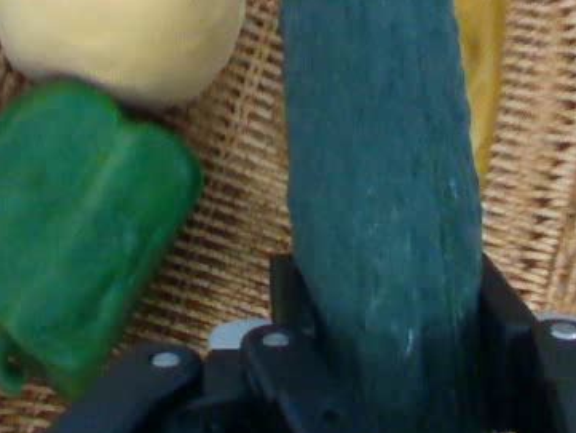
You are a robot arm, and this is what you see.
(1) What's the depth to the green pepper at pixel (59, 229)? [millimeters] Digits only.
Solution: 258
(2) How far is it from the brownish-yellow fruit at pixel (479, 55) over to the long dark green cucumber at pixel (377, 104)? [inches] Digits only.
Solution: 4.8
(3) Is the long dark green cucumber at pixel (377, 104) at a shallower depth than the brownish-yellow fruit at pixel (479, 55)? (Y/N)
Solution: Y
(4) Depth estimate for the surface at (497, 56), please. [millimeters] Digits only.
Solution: 283
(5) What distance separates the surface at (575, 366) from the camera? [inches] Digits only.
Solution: 5.4
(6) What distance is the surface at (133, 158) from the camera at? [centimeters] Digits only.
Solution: 26.8
